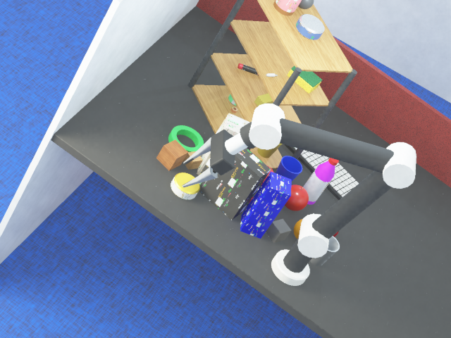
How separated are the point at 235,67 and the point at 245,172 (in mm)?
507

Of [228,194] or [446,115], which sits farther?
[446,115]

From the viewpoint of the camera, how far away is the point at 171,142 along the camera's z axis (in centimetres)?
405.1

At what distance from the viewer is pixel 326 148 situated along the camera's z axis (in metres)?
3.62

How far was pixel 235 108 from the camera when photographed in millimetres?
4379

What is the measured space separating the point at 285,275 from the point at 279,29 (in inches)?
29.24

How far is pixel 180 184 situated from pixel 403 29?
264.4 centimetres

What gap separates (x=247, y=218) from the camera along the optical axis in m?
3.98

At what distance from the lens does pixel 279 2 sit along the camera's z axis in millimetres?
4050

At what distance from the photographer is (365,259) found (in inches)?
164.20

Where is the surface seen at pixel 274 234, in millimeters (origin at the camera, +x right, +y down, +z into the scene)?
(149, 198, 4024)

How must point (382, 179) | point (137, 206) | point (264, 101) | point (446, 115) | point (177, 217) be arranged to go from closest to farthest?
point (382, 179) < point (177, 217) < point (264, 101) < point (137, 206) < point (446, 115)

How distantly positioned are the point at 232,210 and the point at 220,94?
1.820ft

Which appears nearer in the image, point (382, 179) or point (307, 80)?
point (382, 179)

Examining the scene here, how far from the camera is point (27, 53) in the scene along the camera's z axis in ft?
17.58

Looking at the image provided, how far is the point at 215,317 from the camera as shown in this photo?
4.82 m

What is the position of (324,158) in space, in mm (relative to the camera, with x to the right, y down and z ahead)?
(329, -36, 4405)

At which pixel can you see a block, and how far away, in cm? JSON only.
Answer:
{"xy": [172, 155], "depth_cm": 401.7}
